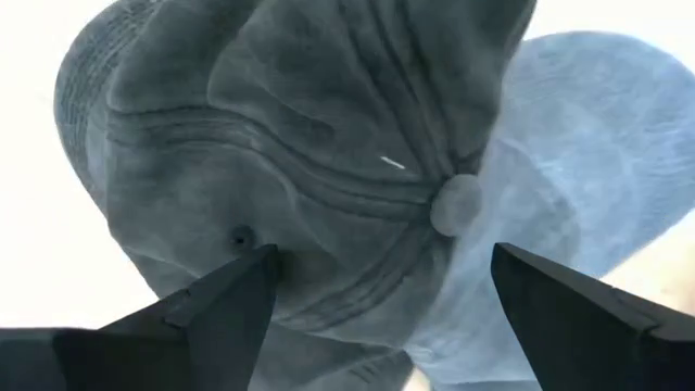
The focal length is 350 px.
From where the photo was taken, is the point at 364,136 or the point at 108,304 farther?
the point at 108,304

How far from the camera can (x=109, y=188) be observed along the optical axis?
0.111 metres

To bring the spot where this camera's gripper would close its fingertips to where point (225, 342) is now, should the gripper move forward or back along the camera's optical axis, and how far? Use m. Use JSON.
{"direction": "back", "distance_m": 0.037}

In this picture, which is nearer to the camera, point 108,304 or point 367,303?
point 367,303

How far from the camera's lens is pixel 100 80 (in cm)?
12.0

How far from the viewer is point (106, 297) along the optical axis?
0.714 feet

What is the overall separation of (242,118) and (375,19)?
1.81 inches

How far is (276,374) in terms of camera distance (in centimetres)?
13.1

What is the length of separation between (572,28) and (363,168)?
16.6 cm

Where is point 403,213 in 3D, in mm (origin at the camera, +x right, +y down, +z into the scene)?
(16, 5, 106)

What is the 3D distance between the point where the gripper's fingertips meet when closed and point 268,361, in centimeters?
6.1

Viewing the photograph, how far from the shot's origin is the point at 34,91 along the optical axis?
19.4 centimetres

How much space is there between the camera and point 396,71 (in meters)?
0.095

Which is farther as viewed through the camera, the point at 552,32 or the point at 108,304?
the point at 108,304

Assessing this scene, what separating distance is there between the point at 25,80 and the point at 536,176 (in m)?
0.265

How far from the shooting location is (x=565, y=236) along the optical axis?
0.461 ft

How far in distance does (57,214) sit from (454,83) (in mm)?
234

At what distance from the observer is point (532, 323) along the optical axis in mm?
86

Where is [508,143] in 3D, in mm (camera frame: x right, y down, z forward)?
(63, -21, 139)

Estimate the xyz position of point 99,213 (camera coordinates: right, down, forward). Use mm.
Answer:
(-148, 9, 208)

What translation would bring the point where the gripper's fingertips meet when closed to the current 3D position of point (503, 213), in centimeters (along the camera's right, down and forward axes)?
(4.7, -1.3, 2.2)

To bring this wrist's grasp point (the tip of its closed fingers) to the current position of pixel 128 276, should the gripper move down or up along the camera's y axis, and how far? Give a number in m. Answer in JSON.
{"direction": "down", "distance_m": 0.030}

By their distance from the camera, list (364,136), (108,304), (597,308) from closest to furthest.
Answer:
(597,308), (364,136), (108,304)

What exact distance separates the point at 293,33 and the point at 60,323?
244 mm

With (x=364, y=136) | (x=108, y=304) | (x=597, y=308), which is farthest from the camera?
(x=108, y=304)

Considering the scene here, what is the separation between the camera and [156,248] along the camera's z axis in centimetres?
11.4
